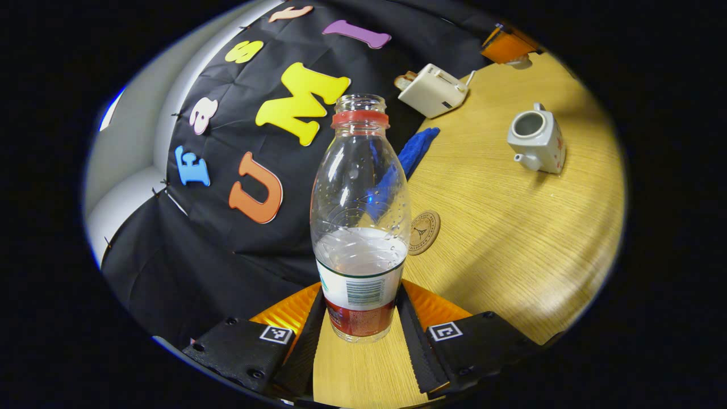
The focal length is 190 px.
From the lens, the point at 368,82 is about 0.531 m away.
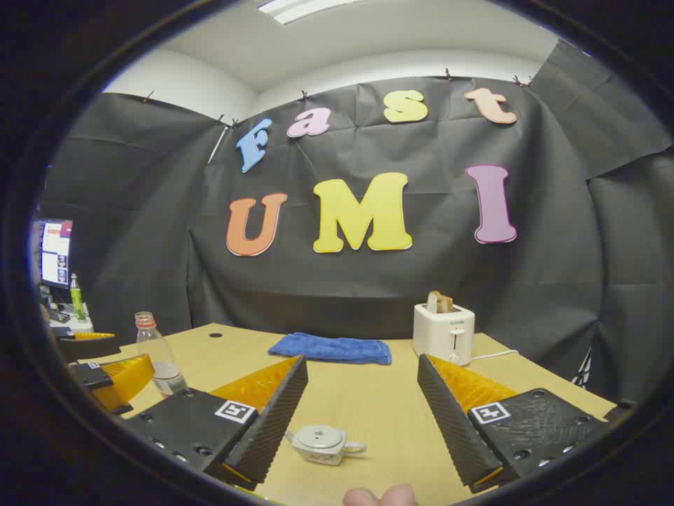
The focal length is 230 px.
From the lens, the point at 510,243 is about 0.545 m away.
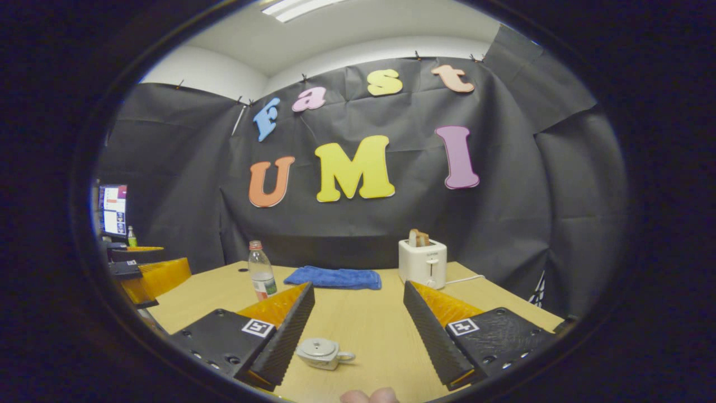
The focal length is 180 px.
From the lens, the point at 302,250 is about 0.777 m away.
